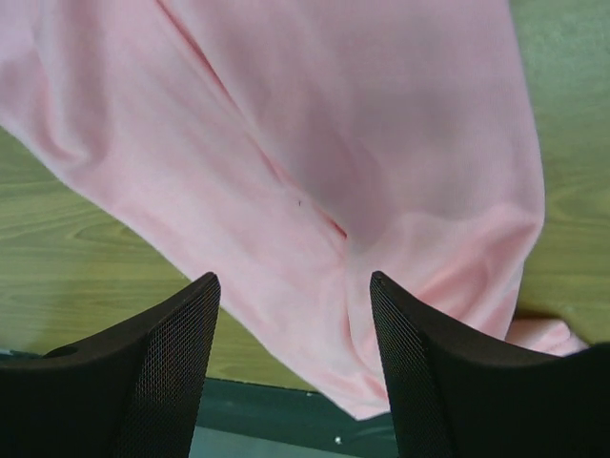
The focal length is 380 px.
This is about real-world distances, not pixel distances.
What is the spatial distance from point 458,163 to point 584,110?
4.3 cm

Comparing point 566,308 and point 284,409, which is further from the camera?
point 284,409

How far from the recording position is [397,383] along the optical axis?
4.22 inches

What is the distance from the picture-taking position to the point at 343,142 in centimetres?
15.6

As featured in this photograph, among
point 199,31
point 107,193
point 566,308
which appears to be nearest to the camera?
point 199,31

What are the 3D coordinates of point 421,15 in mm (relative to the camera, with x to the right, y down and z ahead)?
(37, -69, 119)

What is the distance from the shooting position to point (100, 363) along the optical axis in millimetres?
67

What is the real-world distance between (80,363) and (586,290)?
20.4 centimetres

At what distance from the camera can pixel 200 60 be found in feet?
0.488

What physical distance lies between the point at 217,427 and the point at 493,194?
0.437m

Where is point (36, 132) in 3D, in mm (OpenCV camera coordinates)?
(-143, -52, 195)

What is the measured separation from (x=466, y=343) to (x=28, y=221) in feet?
0.972

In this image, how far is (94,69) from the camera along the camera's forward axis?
0.534 feet

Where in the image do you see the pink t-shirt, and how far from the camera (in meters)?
[362, 144], 0.155 meters

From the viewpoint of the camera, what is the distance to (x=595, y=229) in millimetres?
152

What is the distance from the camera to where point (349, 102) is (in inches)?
5.68

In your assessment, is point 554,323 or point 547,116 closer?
point 547,116

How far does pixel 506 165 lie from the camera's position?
0.471 feet
